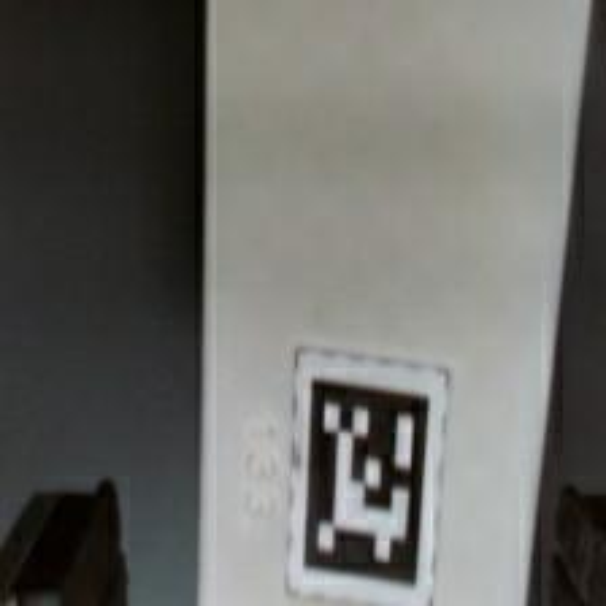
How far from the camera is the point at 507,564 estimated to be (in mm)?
76

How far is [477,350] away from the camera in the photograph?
72mm

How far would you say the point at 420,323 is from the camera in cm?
7.2

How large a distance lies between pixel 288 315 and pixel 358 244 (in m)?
0.014

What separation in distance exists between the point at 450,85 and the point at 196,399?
0.235ft

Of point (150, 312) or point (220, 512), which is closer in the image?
point (220, 512)

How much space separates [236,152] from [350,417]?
32 mm

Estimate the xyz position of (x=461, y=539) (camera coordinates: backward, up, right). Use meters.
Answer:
(-0.076, -0.024, 0.027)

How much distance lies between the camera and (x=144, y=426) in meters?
0.108

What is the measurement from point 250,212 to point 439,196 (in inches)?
1.23

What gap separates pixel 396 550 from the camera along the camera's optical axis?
0.250 ft

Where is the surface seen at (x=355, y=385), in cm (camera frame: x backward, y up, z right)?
(-7.4, -0.8, 0.8)

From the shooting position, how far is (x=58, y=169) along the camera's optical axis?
0.102 metres

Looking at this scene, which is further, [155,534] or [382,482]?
[155,534]

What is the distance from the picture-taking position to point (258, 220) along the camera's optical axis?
72 mm

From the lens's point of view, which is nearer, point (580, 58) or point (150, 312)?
point (580, 58)

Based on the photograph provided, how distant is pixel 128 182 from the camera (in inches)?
3.98

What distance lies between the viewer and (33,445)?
0.110 meters

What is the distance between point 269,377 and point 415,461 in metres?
0.027

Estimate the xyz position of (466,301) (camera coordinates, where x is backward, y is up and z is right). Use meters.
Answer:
(-0.071, 0.000, 0.027)

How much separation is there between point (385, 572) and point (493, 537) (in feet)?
0.063
